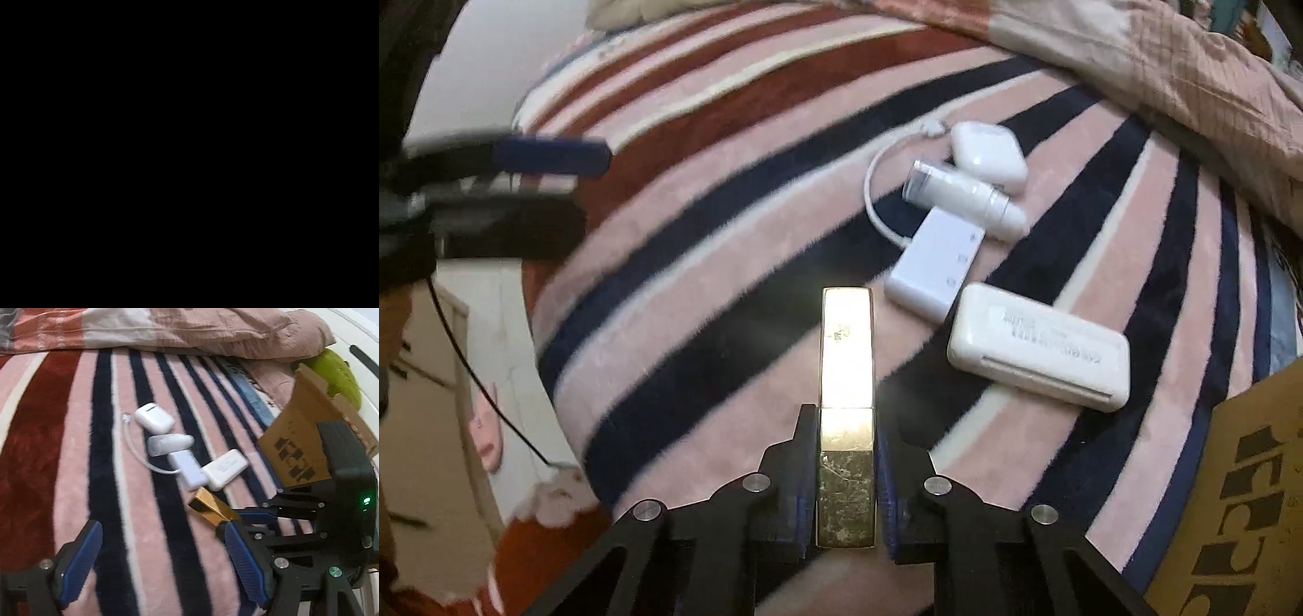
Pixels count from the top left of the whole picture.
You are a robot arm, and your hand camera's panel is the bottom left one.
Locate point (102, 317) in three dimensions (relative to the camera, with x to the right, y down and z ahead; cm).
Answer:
(-17.0, -30.8, 32.3)

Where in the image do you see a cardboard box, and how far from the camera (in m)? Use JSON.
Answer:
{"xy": [304, 439], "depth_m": 0.283}

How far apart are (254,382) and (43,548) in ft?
2.22

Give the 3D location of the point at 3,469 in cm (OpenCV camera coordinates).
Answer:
(-18.3, 0.6, 14.1)

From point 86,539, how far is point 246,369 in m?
0.70

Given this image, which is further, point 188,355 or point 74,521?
point 188,355

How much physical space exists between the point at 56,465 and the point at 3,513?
0.248 ft

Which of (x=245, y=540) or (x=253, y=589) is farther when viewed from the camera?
(x=245, y=540)

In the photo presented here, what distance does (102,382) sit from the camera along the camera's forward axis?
29.5cm

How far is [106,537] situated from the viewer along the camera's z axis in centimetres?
16.0

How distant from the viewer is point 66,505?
15.8 centimetres

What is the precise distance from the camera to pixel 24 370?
236 millimetres

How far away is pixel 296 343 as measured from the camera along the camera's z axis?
527 millimetres

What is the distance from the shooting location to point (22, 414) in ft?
0.62

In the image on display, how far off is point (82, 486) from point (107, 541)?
6.0 centimetres

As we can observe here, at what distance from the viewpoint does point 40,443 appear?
18.0 cm

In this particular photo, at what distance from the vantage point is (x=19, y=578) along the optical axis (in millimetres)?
52

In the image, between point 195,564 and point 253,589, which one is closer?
point 253,589

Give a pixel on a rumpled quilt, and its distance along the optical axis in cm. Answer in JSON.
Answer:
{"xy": [98, 308], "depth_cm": 31.0}
